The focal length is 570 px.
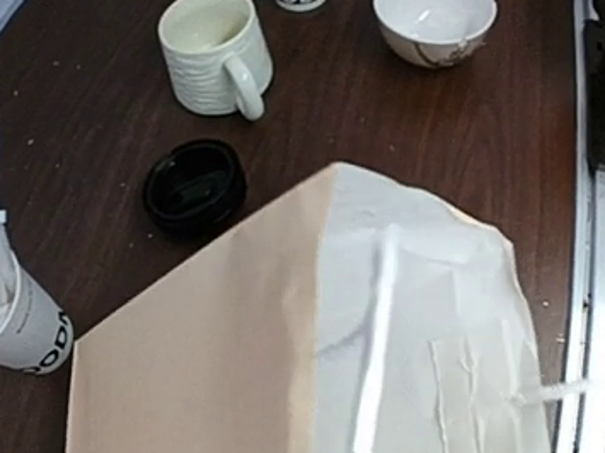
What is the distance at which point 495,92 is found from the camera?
524 mm

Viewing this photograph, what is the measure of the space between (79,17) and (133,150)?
0.245 meters

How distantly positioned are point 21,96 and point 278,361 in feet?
1.843

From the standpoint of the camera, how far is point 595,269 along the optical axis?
16.90 inches

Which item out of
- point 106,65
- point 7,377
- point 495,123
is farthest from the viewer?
point 106,65

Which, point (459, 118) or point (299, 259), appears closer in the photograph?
point (299, 259)

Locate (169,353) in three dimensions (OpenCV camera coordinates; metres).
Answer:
(-0.059, 0.056, 0.246)

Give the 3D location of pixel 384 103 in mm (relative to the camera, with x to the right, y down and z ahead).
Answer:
(77, -117, 531)

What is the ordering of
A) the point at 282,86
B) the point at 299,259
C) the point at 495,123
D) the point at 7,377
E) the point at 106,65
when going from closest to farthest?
1. the point at 299,259
2. the point at 7,377
3. the point at 495,123
4. the point at 282,86
5. the point at 106,65

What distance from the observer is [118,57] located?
60.4 centimetres

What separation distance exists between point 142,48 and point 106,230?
0.227 meters

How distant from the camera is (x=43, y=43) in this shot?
637 millimetres

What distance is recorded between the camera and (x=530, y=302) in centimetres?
42.6

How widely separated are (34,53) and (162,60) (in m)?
0.183

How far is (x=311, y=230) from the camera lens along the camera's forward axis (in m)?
0.185

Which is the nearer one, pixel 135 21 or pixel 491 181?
pixel 491 181

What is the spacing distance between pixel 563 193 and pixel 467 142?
9.9 cm

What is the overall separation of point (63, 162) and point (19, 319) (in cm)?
22.5

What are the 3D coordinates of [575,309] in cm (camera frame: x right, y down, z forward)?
(21.5, 6.8, 41.7)

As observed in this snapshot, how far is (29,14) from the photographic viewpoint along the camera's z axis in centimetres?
67.0

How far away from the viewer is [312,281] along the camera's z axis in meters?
0.175

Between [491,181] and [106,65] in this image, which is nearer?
[491,181]

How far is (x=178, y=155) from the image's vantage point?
492 mm
